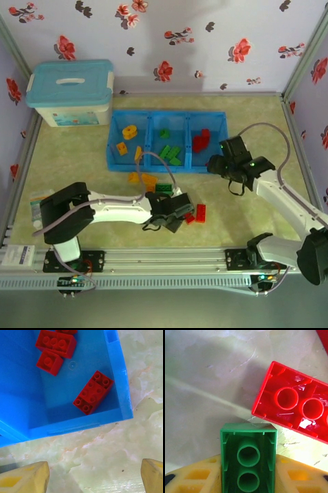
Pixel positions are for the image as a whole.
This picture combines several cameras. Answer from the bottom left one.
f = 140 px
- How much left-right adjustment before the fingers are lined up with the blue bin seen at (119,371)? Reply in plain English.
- That's 19 millimeters right.
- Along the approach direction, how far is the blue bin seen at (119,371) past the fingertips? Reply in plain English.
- 41 millimeters from the fingertips.
